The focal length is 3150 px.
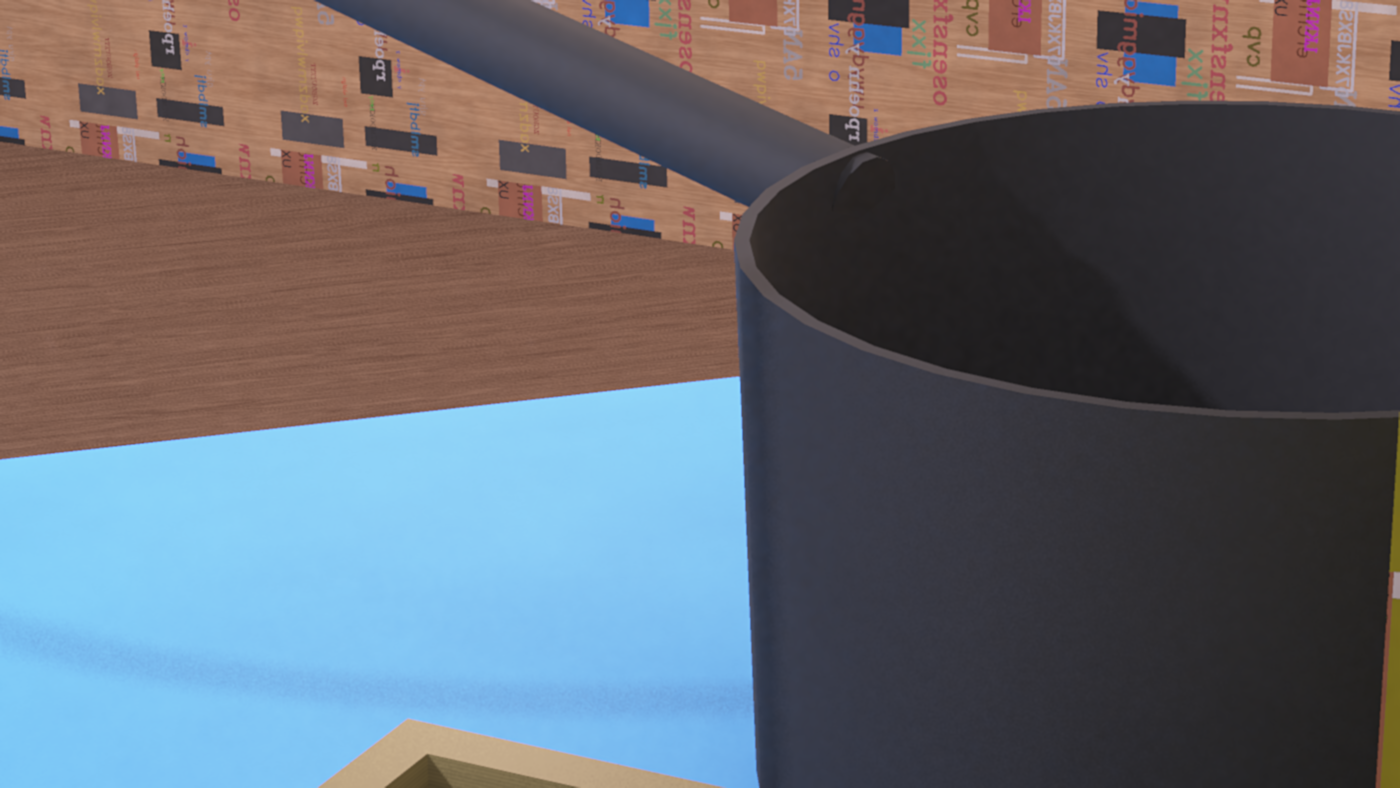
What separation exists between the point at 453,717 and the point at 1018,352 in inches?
5.96

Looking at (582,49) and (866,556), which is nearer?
(866,556)

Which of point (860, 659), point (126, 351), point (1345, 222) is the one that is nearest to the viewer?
point (860, 659)

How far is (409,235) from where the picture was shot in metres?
3.41

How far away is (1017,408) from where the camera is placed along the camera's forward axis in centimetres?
53.0

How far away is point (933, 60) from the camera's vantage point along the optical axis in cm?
315.7

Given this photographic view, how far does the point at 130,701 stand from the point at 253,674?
0.093ft

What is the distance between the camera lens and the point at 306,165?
358.0 cm

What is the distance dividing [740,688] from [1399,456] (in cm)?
28.1

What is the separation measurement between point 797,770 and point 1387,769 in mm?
182

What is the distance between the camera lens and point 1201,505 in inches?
20.58

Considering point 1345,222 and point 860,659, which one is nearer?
point 860,659

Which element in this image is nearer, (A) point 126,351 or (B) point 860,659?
(B) point 860,659

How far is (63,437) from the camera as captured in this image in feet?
9.36

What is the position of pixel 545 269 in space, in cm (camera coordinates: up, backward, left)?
(13.0, -328.9, 16.1)

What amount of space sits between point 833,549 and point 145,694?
19.1cm

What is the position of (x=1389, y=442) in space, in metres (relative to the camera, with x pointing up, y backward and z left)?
(-0.008, -0.516, -0.113)

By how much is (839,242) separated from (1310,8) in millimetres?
2369

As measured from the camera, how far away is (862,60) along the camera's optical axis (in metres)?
3.19

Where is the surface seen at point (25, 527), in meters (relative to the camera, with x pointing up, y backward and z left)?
(-0.033, -0.781, 0.167)

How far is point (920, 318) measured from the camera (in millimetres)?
693

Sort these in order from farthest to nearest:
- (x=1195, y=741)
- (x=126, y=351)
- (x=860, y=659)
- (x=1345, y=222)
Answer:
(x=126, y=351)
(x=1345, y=222)
(x=860, y=659)
(x=1195, y=741)

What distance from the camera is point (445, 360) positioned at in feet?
9.94
